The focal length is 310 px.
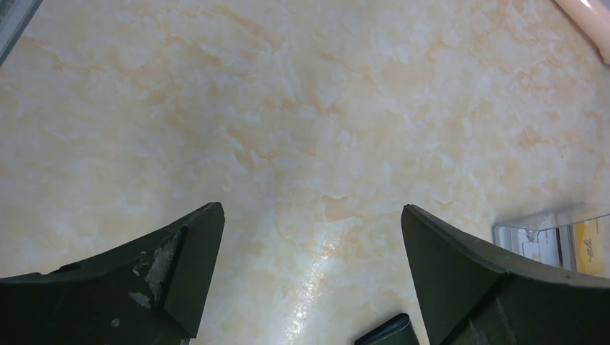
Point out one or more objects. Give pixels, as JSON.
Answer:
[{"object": "holder", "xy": [389, 332]}]

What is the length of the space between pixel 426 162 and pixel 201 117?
266 mm

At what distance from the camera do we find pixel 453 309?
9.4 centimetres

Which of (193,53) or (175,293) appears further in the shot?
(193,53)

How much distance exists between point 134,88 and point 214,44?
0.086m

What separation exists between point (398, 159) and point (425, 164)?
0.039m

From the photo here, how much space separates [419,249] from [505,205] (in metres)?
0.376

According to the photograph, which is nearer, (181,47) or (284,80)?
(181,47)

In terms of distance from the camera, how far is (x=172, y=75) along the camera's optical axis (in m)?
0.295

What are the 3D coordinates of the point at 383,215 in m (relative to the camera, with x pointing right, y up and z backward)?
(0.086, -0.051, -0.364)

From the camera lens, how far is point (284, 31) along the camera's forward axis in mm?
331

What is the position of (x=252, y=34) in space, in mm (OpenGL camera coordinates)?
(-59, 142, -320)

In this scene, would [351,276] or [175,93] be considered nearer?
[175,93]

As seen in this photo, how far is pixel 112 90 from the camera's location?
279 millimetres

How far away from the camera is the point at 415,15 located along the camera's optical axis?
0.384 meters

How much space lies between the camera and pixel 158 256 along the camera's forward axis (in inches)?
3.48

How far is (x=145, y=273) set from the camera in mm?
82

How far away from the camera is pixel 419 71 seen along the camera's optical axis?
38.4 centimetres
